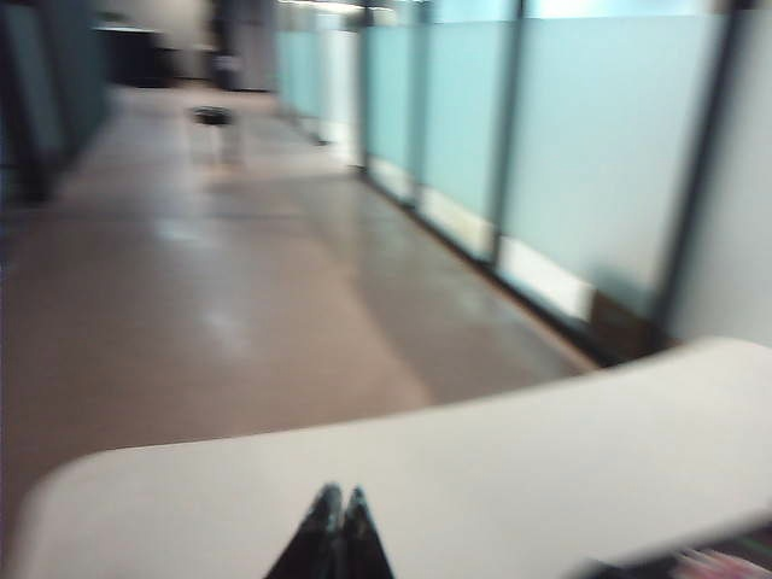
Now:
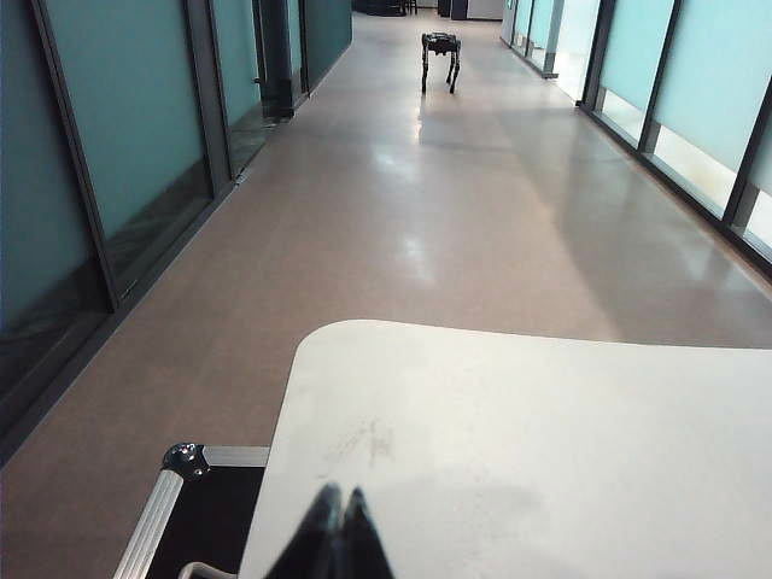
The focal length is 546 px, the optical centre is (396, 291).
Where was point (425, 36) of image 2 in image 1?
[197, 109]
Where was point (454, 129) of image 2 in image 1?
[240, 199]
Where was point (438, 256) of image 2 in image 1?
[239, 331]
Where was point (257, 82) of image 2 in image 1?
[4, 167]
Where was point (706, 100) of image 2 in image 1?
[456, 164]
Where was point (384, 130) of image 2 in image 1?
[164, 206]
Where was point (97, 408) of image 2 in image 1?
out of view
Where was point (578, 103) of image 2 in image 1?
[353, 167]
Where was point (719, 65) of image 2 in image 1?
[461, 135]
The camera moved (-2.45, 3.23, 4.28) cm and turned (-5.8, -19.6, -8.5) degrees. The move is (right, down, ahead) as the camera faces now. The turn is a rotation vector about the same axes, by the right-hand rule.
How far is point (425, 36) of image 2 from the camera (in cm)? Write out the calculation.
Same point in image 1: (197, 109)
Lens distortion: small
Corrected for the turn = (197, 109) rotated by (5.8, 19.6, 8.5) degrees = (420, 43)
Shift in y = 43 - 36 = 7 px, too small to triangulate
Depth by eye ≈ 359.9 cm
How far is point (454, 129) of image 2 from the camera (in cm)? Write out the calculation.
Same point in image 1: (240, 199)
Lens distortion: small
Corrected for the turn = (240, 199) rotated by (5.8, 19.6, 8.5) degrees = (448, 136)
Shift in y = 136 - 129 = 7 px, too small to triangulate
Depth by eye ≈ 308.1 cm
